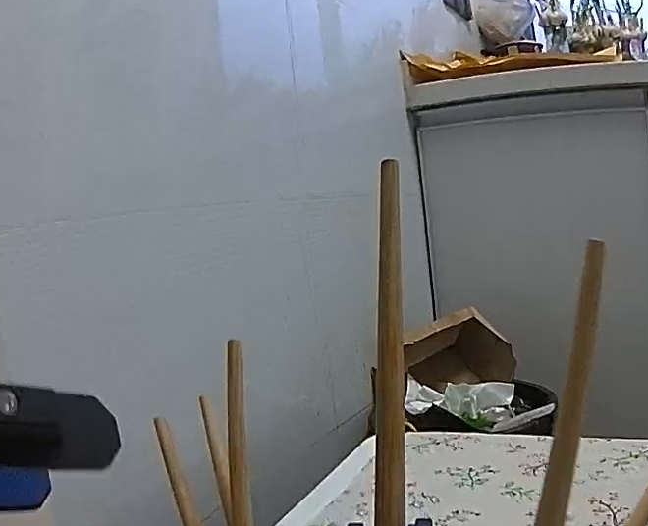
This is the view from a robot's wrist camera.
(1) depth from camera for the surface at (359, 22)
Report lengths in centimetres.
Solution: 90.6
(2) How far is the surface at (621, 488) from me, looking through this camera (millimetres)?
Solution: 435
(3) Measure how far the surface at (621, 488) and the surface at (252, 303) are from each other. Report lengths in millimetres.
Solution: 415
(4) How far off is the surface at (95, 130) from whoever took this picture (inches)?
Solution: 19.3
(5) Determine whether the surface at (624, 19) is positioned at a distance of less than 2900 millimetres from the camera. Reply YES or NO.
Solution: YES.
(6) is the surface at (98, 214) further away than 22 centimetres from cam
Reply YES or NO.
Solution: YES.
